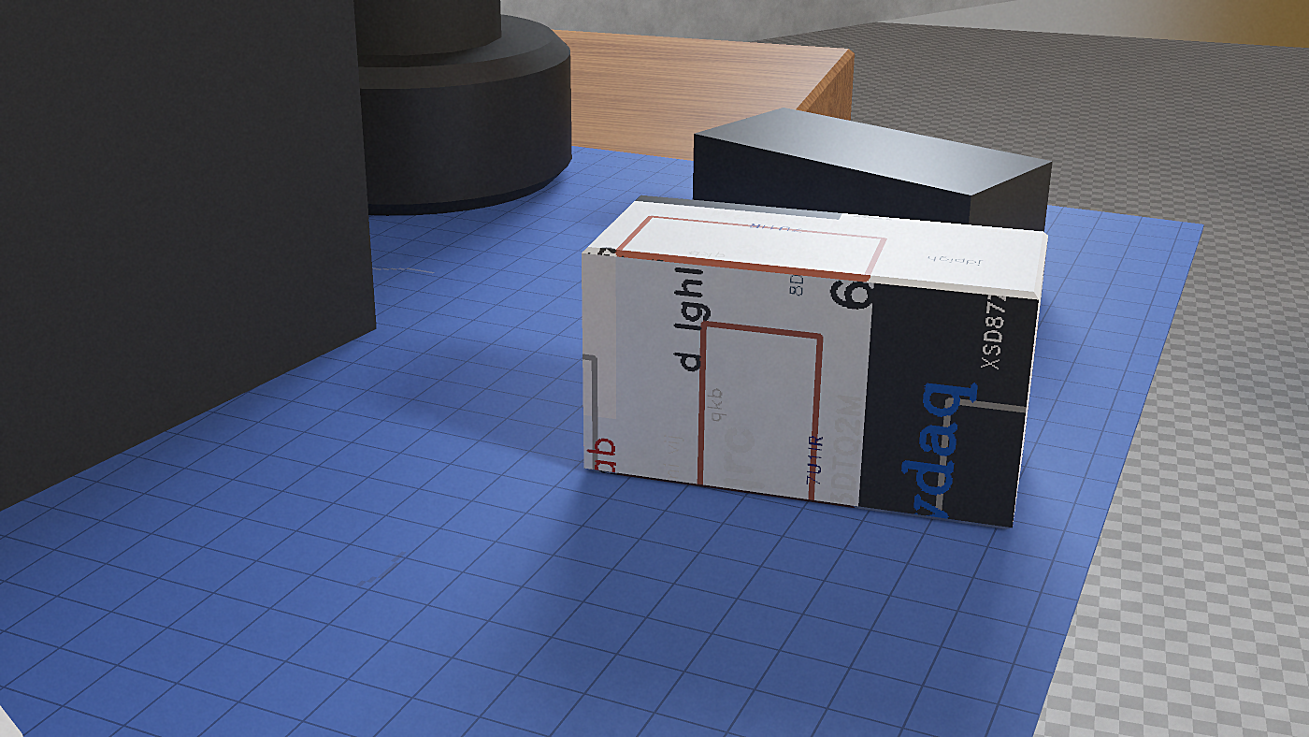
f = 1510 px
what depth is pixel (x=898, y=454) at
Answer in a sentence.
From the look of it, pixel (x=898, y=454) is 0.219 m from the camera.

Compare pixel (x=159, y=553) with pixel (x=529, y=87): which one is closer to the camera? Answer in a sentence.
Pixel (x=159, y=553) and pixel (x=529, y=87) differ in depth, and the closer of them is pixel (x=159, y=553).

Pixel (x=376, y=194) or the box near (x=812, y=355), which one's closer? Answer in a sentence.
In this photo, of the box near (x=812, y=355) and pixel (x=376, y=194), the one closer to the camera is the box near (x=812, y=355).

